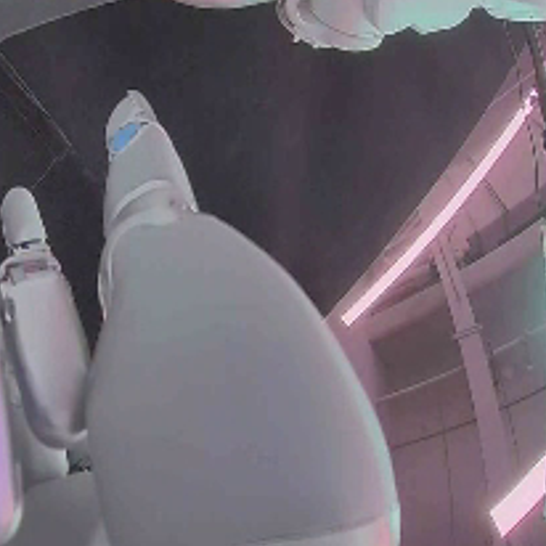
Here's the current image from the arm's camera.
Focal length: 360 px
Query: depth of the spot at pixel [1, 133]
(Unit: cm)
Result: 62.5
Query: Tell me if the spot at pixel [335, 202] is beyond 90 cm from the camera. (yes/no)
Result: Yes.
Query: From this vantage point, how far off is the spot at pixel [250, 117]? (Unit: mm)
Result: 1061
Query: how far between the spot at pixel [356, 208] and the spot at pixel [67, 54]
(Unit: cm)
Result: 102.4
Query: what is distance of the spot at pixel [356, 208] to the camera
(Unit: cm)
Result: 130.4
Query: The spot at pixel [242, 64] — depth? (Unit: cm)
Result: 98.5
